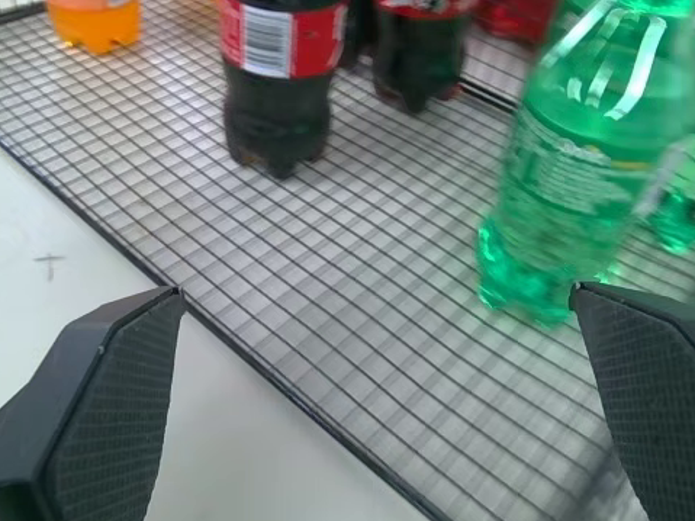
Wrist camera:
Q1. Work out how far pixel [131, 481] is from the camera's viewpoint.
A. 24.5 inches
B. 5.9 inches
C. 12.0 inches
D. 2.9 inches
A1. D

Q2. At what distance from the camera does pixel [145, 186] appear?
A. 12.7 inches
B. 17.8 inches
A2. A

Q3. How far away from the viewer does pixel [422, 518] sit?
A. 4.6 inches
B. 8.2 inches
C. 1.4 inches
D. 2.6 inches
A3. B

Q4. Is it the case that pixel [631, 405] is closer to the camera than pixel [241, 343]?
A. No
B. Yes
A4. B

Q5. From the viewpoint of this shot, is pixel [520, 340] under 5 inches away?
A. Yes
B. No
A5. B

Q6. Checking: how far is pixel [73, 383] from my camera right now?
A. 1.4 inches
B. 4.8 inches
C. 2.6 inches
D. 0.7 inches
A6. C

